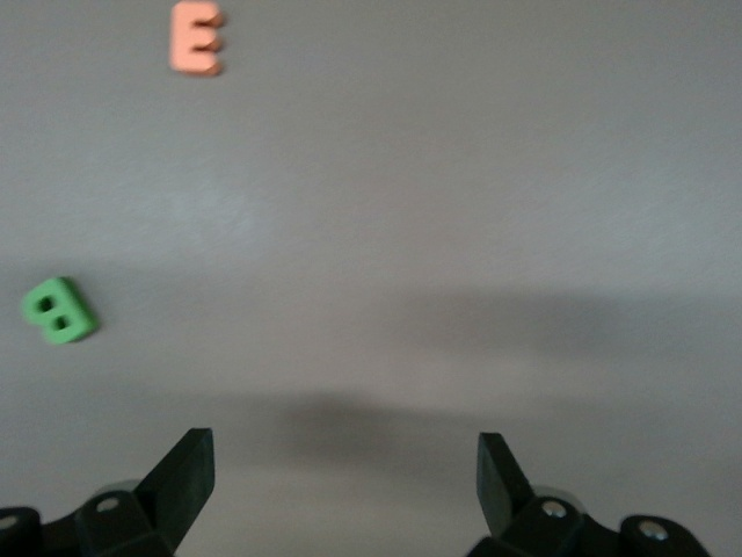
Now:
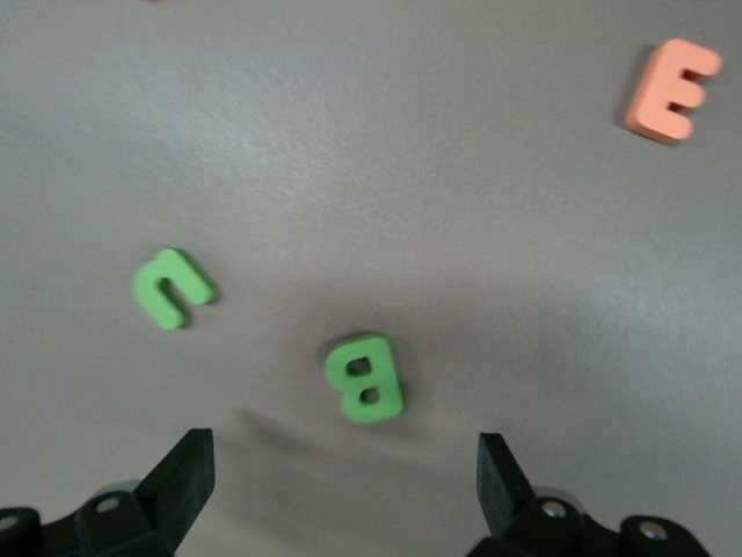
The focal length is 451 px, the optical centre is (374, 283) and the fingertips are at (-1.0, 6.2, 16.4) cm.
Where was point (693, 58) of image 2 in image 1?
[195, 12]
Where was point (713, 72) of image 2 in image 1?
[212, 18]
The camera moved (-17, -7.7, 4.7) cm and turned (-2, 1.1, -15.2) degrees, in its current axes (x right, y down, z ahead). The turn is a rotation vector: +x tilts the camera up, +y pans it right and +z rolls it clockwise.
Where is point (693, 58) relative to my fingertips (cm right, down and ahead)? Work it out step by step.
In image 1: (195, 12)
Lens distortion: small
With the camera's turn undone = (195, 12) rotated by (2, -1.1, 15.2) degrees = (263, -52)
Parallax in x = 263 - 693 = -430 px
Pixels from centre = 263 - 374 = -111 px
Depth = (focal length · move right - pixels from centre · move ahead) / parallax = (451 · (-17) - (-111) · 4.7) / (-430) = (-7667 - (-521.7)) / (-430) = -7145.3 / (-430) = 16.6 cm
Right of the camera ≈ 11.9 cm
Down from the camera ≈ -8.4 cm
Offset = (right, down, depth) - fingertips = (11.9, -8.4, 16.6) - (-1.0, 6.2, 16.4) = (12.9, -14.6, 0.2) cm
Between the fingers? no
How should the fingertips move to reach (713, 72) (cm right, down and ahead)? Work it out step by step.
In image 1: (212, 18)
Lens distortion: small
With the camera's turn undone = (212, 18) rotated by (2, -1.1, 15.2) degrees = (278, -41)
Parallax in x = 278 - 713 = -435 px
Pixels from centre = 278 - 374 = -96 px
Depth = (focal length · move right - pixels from centre · move ahead) / parallax = (451 · (-17) - (-96) · 4.7) / (-435) = (-7667 - (-451.2)) / (-435) = -7215.8 / (-435) = 16.6 cm
Right of the camera = (x - centre x) · depth / focal length = (713 - 374) · 16.6 / 451 = 12.5 cm
Down from the camera = (y - centre y) · depth / focal length = (72 - 283) · 16.6 / 451 = -7.8 cm
Offset = (right, down, depth) - fingertips = (12.5, -7.8, 16.6) - (-1.0, 6.2, 16.4) = (13.5, -14.0, 0.2) cm
Between the fingers? no
